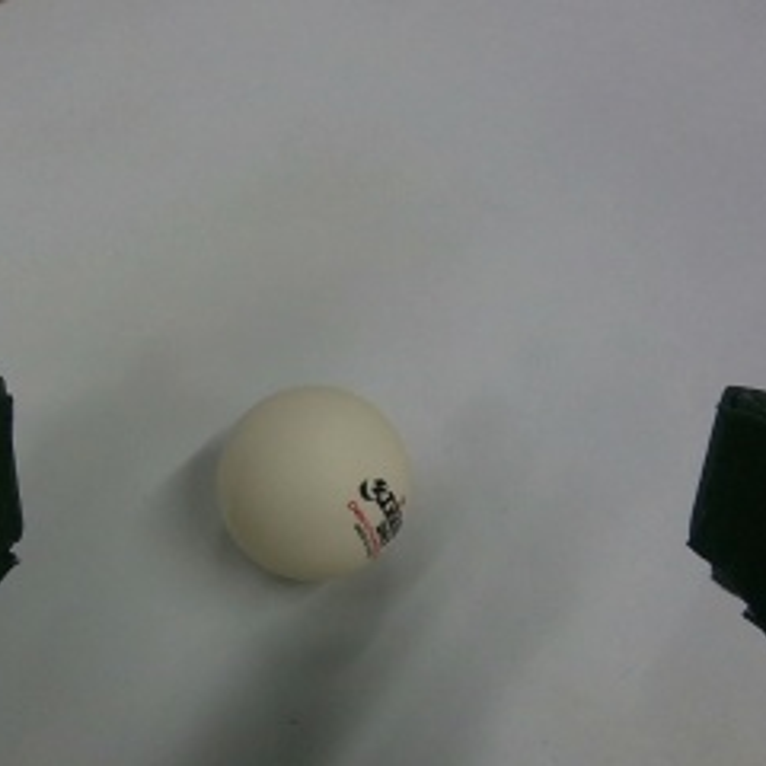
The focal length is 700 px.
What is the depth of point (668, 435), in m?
0.183
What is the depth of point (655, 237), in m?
0.220
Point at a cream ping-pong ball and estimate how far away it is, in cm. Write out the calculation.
Pixel: (311, 473)
Edges: (218, 483), (410, 483)
Apparent span = 410 - 218 = 192 px
Physical span ≈ 3.8 cm
Depth = focal length × physical span / apparent span = 700 × 3.8 / 192 = 13.9 cm
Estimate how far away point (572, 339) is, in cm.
19.7
